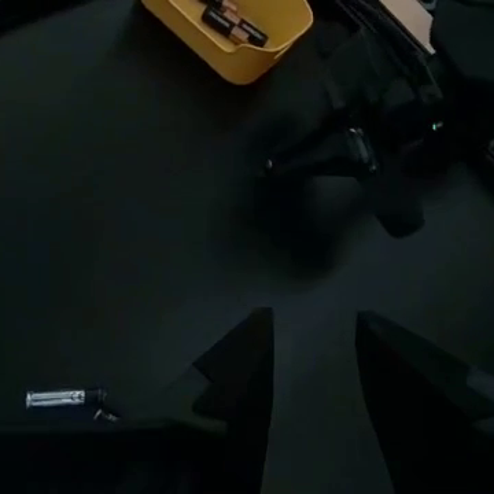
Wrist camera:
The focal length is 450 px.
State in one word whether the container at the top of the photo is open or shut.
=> Open
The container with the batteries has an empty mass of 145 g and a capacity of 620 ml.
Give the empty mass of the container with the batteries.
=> 145 g
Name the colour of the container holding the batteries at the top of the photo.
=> Yellow
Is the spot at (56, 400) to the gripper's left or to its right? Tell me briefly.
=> Hmm, left.
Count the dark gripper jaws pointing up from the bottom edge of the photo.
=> Two
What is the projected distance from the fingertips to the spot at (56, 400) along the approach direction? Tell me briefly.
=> 0.120 m from the fingertips.
